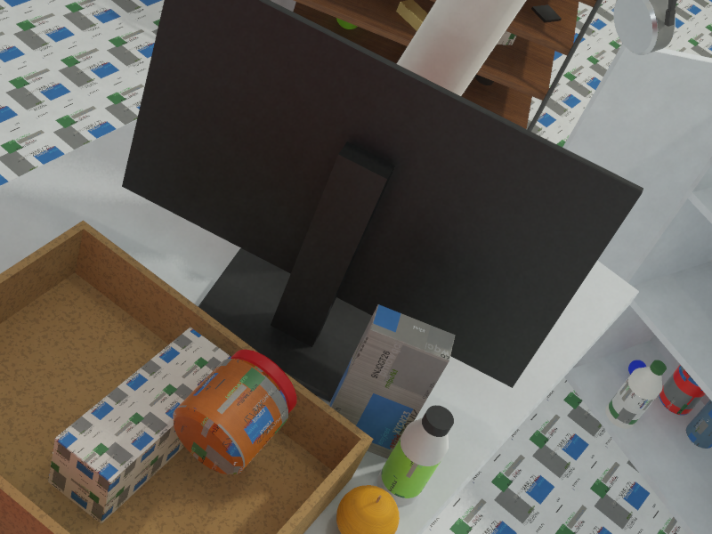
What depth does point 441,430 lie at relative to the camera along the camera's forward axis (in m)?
1.139

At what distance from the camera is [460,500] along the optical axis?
85.09 inches

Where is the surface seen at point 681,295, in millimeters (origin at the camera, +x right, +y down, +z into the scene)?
(663, 57, 2324)

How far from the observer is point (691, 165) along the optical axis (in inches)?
80.84

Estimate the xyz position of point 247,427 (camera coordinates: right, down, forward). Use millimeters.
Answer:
(-101, 150, 1066)

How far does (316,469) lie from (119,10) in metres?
1.953

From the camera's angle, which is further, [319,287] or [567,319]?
[567,319]

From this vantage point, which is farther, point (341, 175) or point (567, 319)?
point (567, 319)

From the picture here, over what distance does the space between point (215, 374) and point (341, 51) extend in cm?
33.3

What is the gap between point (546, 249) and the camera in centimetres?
115.3

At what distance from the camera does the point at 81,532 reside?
108.1 cm

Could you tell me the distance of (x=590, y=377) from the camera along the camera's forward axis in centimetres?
247.4

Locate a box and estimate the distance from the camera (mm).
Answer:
[131,428], 1090 mm

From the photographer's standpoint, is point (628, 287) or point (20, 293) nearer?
point (20, 293)

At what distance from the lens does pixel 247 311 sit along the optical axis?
132.7cm

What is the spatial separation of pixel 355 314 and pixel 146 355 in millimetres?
266

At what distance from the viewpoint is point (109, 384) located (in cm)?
120.6

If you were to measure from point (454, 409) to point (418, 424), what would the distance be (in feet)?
0.600
